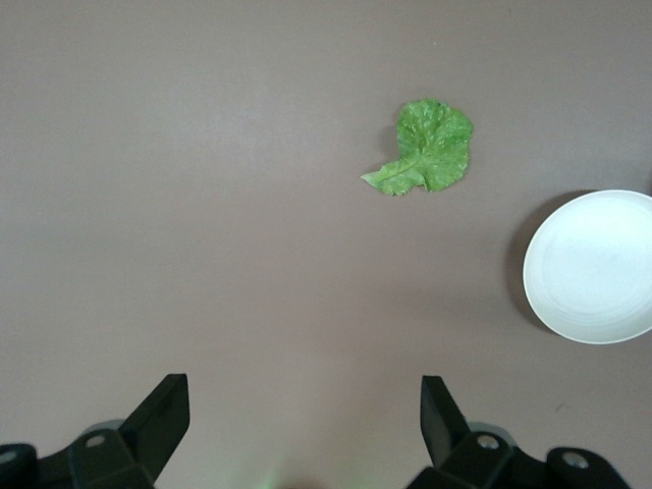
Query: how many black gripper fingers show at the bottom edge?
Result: There are two black gripper fingers at the bottom edge.
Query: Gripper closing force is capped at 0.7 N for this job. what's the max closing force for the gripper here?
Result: 0.7 N
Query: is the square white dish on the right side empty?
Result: The white dish is round, not square, and it looks empty.
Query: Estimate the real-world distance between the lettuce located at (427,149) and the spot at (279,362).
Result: Close to 16.2 inches.
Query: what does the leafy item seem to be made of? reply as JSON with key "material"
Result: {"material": "plant leaf"}
